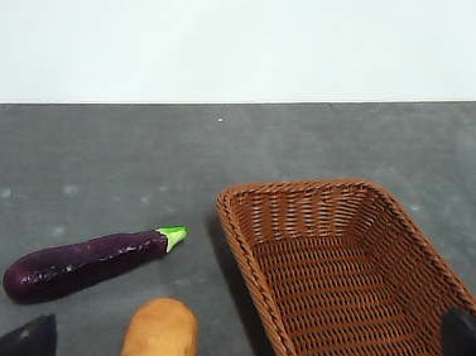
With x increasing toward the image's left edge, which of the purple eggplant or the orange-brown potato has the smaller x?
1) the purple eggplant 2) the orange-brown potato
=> 2) the orange-brown potato
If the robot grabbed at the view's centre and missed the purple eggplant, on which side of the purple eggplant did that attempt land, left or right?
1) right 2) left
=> 1) right
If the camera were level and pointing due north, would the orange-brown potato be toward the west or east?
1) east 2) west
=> 2) west
